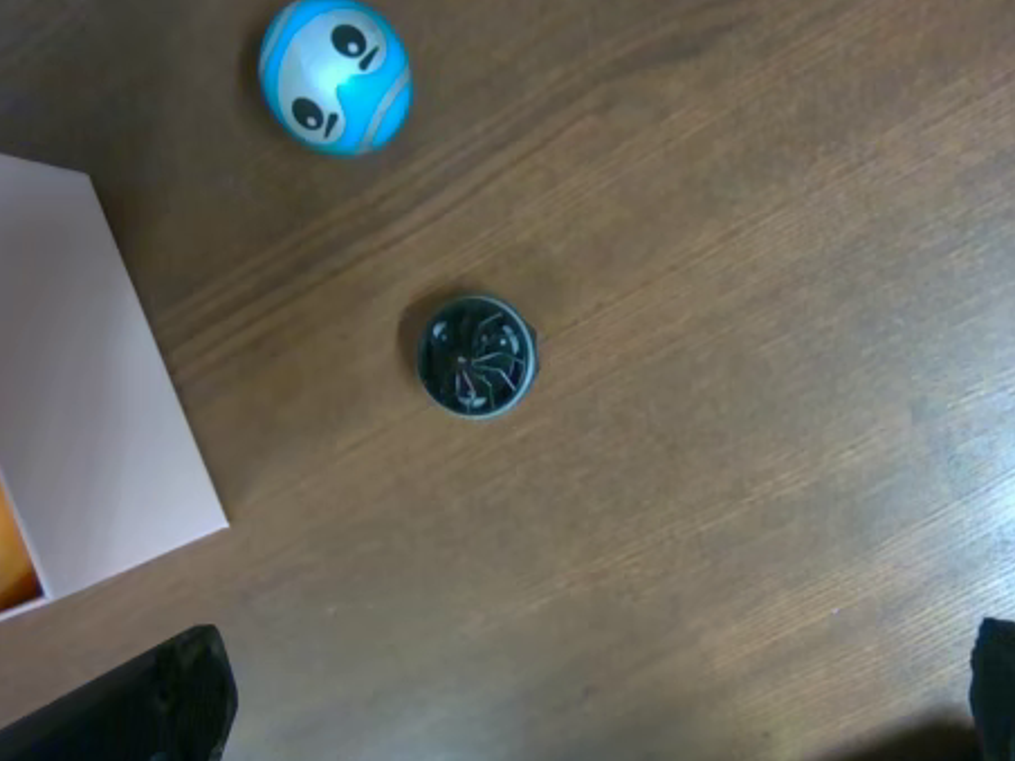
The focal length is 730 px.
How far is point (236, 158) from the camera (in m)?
0.345
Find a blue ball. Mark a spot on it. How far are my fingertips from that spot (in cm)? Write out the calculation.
Where the fingertips would meet: pixel (580, 667), depth: about 9.5 cm
Blue ball: pixel (335, 79), depth: about 27.5 cm
Forward = object depth - fingertip depth = 27.5 - 9.5 = 18.0 cm
Right of the fingertips: about -9.3 cm
Down from the fingertips: about -15.6 cm
Straight-line distance = sqrt(forward^2 + right^2 + down^2) = sqrt(18.0^2 + (-9.3)^2 + (-15.6)^2) = 25.6 cm
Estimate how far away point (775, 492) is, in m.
0.322
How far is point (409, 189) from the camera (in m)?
0.333
